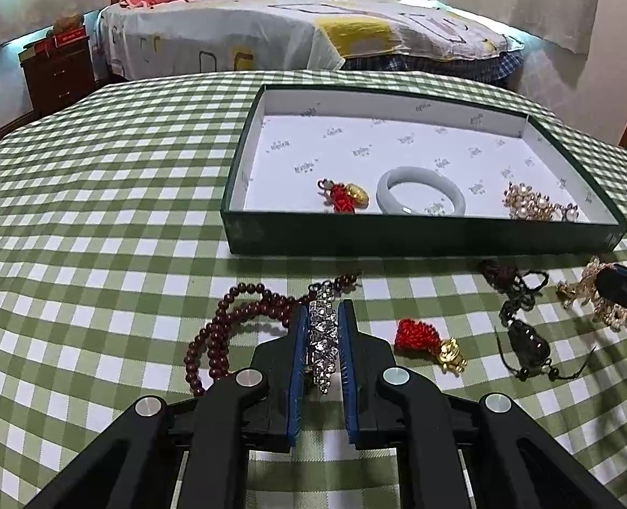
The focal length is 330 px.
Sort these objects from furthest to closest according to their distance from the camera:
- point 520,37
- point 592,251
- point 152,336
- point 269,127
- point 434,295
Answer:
point 520,37
point 269,127
point 592,251
point 434,295
point 152,336

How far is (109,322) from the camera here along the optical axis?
0.159 m

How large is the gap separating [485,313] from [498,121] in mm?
282

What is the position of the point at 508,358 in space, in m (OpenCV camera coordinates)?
(0.107, 0.060, 0.154)

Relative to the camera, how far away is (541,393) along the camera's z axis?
13.8cm

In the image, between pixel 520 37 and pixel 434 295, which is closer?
pixel 434 295

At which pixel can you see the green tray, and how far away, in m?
(421, 237), 0.189 m

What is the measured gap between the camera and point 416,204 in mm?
239

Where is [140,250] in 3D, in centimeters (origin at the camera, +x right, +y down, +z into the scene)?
(-11.4, -0.1, 19.6)

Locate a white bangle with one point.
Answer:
(421, 191)

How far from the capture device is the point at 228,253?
19.9 centimetres

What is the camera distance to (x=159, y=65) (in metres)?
0.987

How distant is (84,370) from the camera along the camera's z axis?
0.447 ft

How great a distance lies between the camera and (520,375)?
0.145 m

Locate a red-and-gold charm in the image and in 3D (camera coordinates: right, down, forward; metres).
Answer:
(343, 195), at (0.021, -0.040, 0.224)

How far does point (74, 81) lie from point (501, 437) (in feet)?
7.407

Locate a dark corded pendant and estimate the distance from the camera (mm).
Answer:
(523, 329), 156 mm

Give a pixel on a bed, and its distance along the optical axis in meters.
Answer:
[297, 27], 0.524 meters

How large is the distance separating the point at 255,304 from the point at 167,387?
63 millimetres

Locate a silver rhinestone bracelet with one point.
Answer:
(324, 339)

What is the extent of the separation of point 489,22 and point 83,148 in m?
1.891

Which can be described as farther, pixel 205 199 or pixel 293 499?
pixel 205 199

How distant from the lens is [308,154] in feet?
0.909
